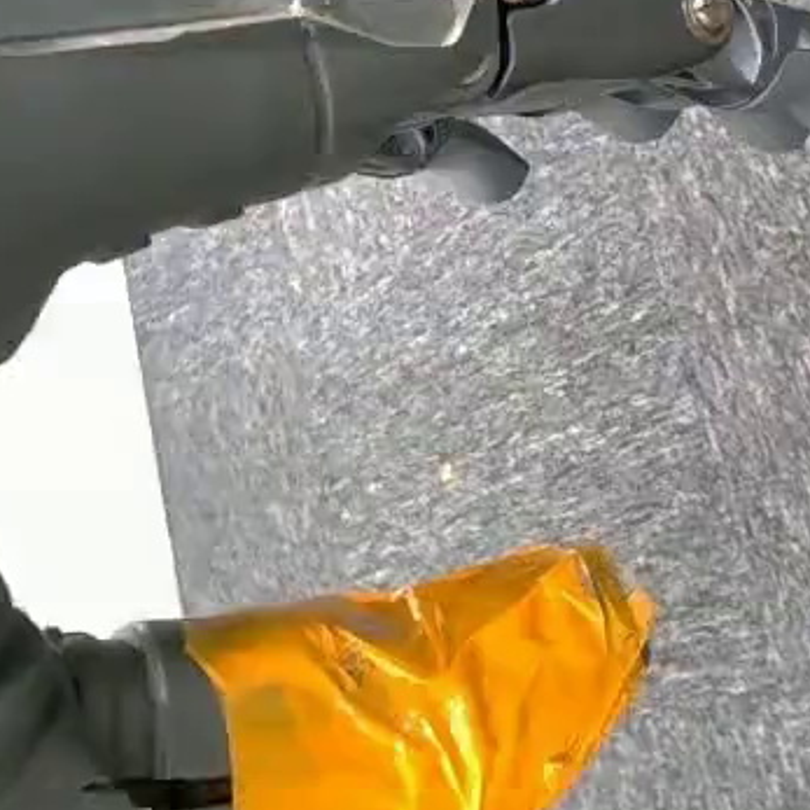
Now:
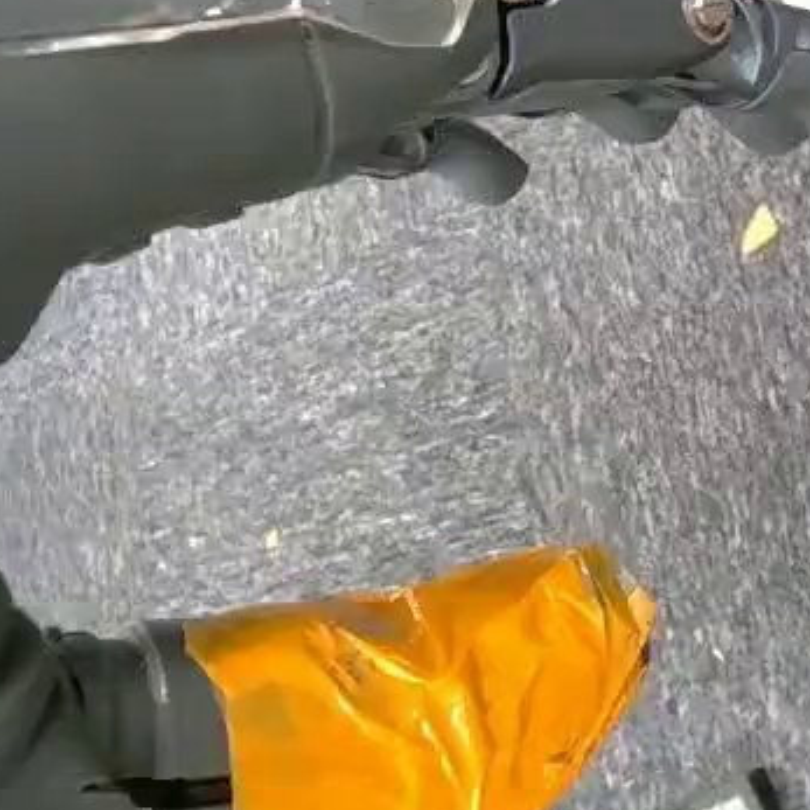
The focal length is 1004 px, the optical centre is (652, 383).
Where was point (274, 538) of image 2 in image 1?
[448, 471]
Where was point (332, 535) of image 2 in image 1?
[504, 459]
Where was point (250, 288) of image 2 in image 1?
[392, 236]
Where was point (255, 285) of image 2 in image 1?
[396, 233]
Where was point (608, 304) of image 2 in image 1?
[749, 184]
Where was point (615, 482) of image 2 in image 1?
[780, 359]
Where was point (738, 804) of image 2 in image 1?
out of view
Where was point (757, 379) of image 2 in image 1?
out of view
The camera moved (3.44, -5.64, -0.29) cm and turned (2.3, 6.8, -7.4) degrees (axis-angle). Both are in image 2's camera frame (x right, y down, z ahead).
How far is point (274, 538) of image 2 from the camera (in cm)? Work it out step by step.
In image 1: (448, 471)
Lens distortion: small
With the camera's turn undone = (448, 471) rotated by (-2.3, -6.8, 7.4) degrees = (307, 479)
Disparity in y = 479 − 538 = -59 px
Pixels from centre = 479 − 383 = 96 px
Depth = (focal length × move down − pixels from centre × move ahead) ÷ disparity = (1004 × (-5.64) − 96 × (-0.29)) ÷ (-59) = (-5662.56 − (-27.84)) ÷ (-59) = -5634.72 ÷ (-59) = 95.5 cm
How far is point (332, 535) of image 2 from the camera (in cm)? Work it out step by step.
In image 1: (504, 459)
Lens distortion: small
With the camera's turn undone = (504, 459) rotated by (-2.3, -6.8, 7.4) degrees = (367, 474)
Disparity in y = 474 − 535 = -61 px
Pixels from centre = 474 − 383 = 91 px
Depth = (focal length × move down − pixels from centre × move ahead) ÷ disparity = (1004 × (-5.64) − 91 × (-0.29)) ÷ (-61) = (-5662.56 − (-26.39)) ÷ (-61) = -5636.17 ÷ (-61) = 92.4 cm
